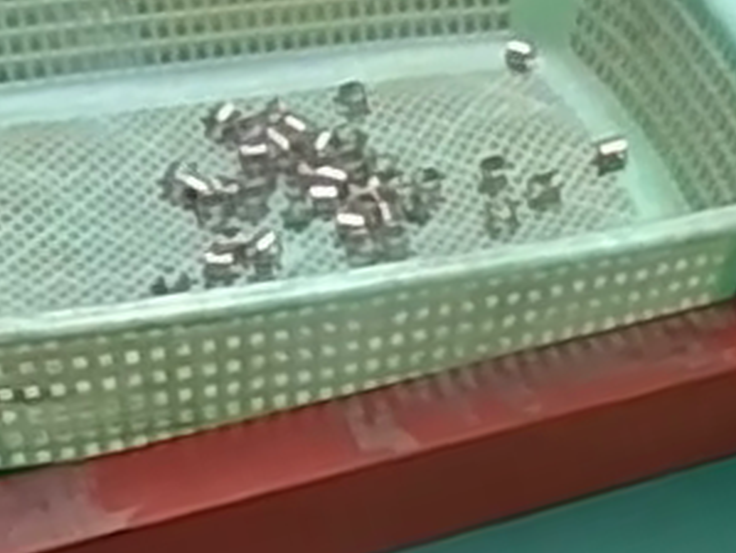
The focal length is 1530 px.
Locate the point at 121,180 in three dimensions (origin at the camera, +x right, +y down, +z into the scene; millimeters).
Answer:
(-80, -31, 516)

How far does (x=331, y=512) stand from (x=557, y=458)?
0.064m

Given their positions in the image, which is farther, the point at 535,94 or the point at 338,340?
the point at 535,94

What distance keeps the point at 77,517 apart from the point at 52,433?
0.034 meters

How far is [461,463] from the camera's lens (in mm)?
392

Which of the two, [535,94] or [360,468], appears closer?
[360,468]

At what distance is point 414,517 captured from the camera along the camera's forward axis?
0.401 m

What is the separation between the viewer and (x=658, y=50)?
0.516m

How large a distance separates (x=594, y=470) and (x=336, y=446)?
78mm

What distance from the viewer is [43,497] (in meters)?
0.370

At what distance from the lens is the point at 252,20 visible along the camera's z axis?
21.70 inches

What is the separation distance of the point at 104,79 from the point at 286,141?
69 millimetres

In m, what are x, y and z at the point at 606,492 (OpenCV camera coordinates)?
(0.067, 0.061, 0.424)

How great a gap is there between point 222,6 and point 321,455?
216 mm

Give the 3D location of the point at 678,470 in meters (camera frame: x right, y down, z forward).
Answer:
(0.089, 0.056, 0.431)

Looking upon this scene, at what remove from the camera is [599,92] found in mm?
555

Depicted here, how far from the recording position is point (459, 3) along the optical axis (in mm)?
566

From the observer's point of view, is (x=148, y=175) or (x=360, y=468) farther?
(x=148, y=175)

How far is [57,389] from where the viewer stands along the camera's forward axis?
380 millimetres

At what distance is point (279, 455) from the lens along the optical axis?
0.382 metres

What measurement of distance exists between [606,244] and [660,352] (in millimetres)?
46
